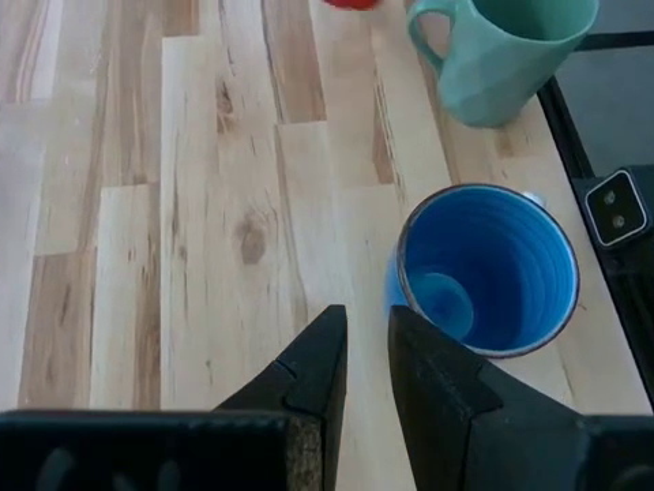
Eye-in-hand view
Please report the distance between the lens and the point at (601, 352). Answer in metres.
That's 0.30 metres.
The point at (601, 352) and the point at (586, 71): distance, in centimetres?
roughly 145 centimetres
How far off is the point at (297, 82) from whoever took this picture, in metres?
It's 0.37 metres away.
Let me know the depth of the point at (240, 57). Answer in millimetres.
The camera is 381 millimetres from the point at (240, 57).
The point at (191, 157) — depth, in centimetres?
Approximately 34 centimetres.
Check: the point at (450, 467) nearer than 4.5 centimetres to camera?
No
